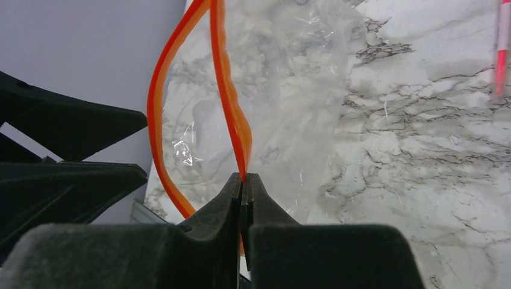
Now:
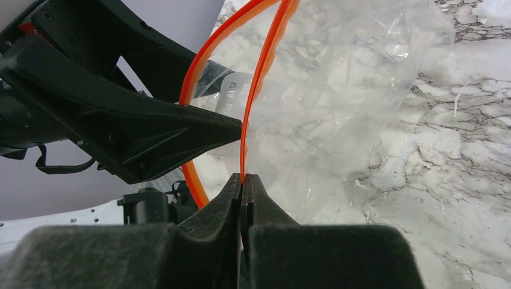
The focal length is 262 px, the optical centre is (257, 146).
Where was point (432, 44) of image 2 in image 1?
[355, 65]
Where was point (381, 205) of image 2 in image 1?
[351, 209]
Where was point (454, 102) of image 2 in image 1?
[384, 109]
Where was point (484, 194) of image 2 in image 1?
[426, 178]
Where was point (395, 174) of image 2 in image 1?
[355, 179]
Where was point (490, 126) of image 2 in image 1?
[415, 122]
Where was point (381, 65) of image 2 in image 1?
[321, 89]
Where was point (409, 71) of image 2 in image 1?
[343, 90]
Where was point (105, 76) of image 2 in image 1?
moved
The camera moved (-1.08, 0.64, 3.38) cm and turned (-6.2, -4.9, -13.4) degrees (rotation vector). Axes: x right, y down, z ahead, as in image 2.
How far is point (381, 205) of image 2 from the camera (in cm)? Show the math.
Match in image 1: (351, 209)
Lens distortion: small
Corrected for the turn = (351, 209) rotated by (6.2, 4.9, 13.4) degrees = (360, 204)
Shift in x = 360 - 381 = -21 px
Pixels from centre = 360 - 257 = 103 px
Depth = (focal length * move right - pixels from centre * move ahead) / shift = (262 * (-1.08) - 103 * 3.38) / (-21) = (-282.96 - 348.14) / (-21) = -631.1 / (-21) = 30.1 cm
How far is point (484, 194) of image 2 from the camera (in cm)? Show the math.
Match in image 1: (426, 178)
Lens distortion: small
Corrected for the turn = (426, 178) rotated by (6.2, 4.9, 13.4) degrees = (447, 193)
Shift in x = 447 - 484 = -37 px
Pixels from centre = 447 - 257 = 190 px
Depth = (focal length * move right - pixels from centre * move ahead) / shift = (262 * (-1.08) - 190 * 3.38) / (-37) = (-282.96 - 642.2) / (-37) = -925.16 / (-37) = 25.0 cm
